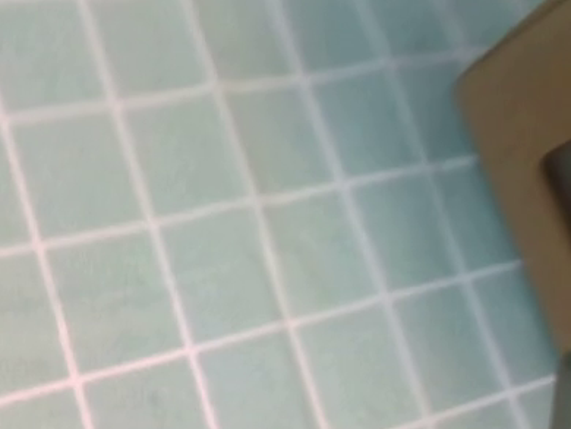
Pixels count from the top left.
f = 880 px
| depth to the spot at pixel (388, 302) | 0.33 meters |
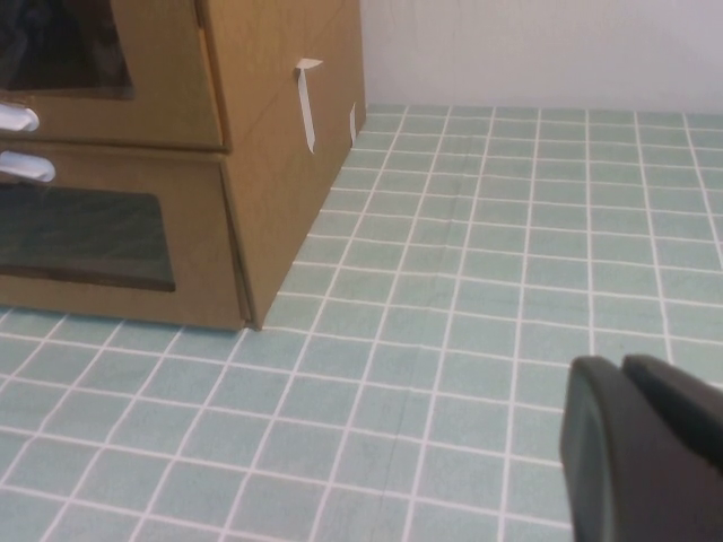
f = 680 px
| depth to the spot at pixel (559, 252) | 0.56 meters |
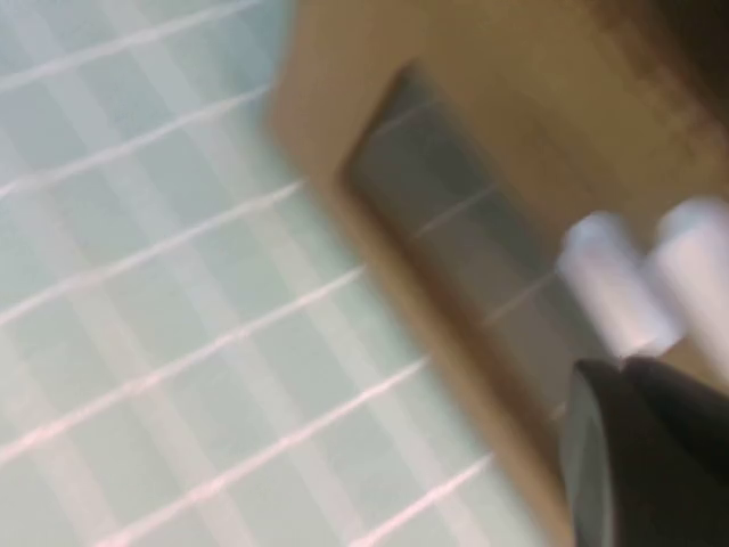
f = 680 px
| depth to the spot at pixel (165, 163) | 0.29 meters |
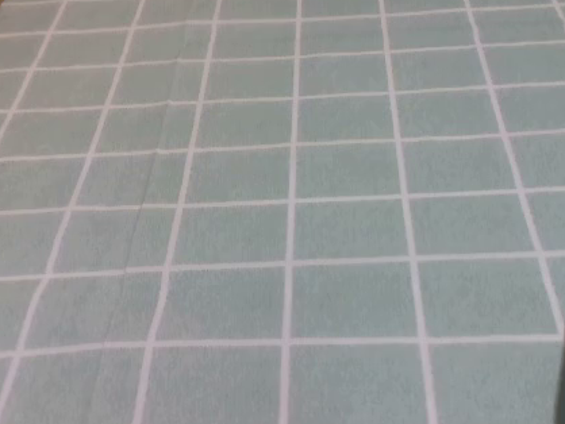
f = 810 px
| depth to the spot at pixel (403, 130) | 0.39 meters |
